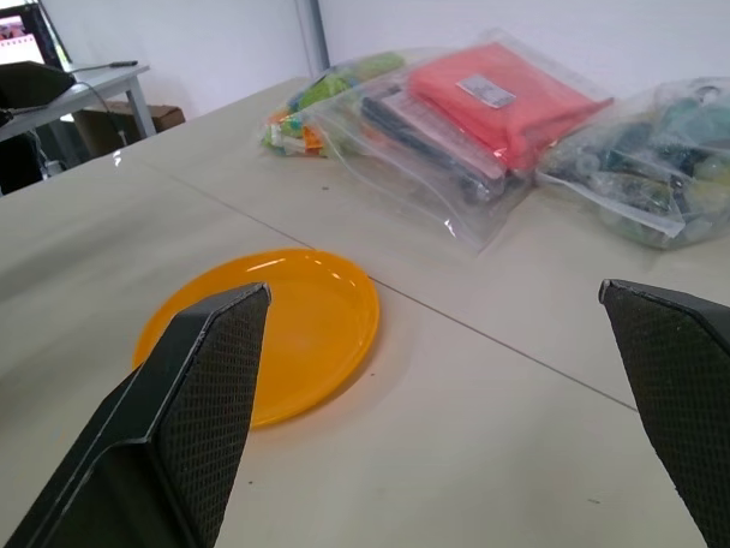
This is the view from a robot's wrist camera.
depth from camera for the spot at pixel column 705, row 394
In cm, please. 7.1 cm
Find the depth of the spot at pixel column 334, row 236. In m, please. 0.502 m
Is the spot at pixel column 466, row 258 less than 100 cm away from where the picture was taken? yep
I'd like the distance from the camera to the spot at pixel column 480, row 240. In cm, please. 45.9 cm
